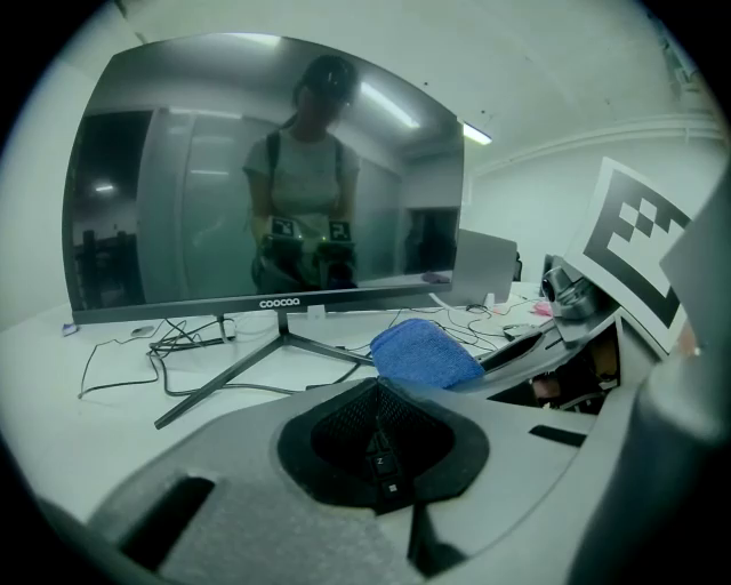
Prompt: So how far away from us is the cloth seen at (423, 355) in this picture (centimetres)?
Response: 13.1 centimetres

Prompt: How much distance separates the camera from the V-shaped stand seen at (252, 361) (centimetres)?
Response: 20.3 centimetres

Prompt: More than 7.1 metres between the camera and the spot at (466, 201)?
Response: no

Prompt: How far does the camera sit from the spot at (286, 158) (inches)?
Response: 5.7 inches

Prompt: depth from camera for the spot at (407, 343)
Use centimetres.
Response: 14.5 centimetres

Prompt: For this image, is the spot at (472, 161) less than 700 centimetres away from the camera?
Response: yes

